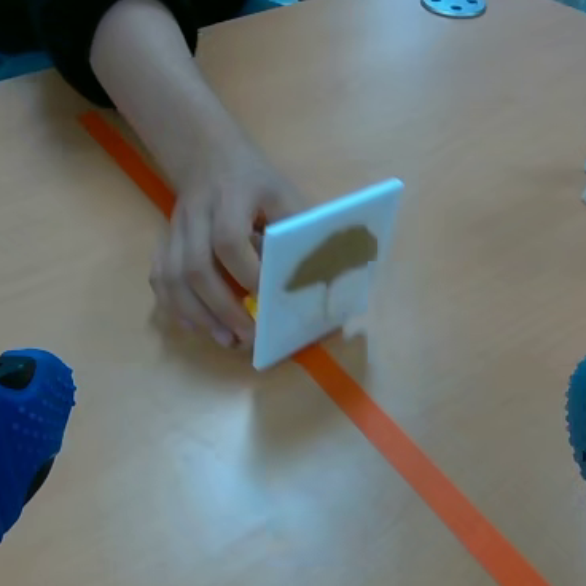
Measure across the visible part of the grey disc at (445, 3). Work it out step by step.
Actual span ≈ 7.6 cm
Edge pixels: (422, 3), (484, 3)
Apparent span = 484 − 422 = 62 px
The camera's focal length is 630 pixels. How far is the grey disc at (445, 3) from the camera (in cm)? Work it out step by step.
Distance = focal length × actual span / apparent span = 630 × 7.6 / 62 = 77.2 cm
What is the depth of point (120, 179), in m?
0.501
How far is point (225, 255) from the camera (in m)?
0.353
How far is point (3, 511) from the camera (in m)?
0.096
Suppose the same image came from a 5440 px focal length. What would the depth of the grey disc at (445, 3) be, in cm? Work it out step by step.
Distance = focal length × actual span / apparent span = 5440 × 7.6 / 62 = 666.8 cm
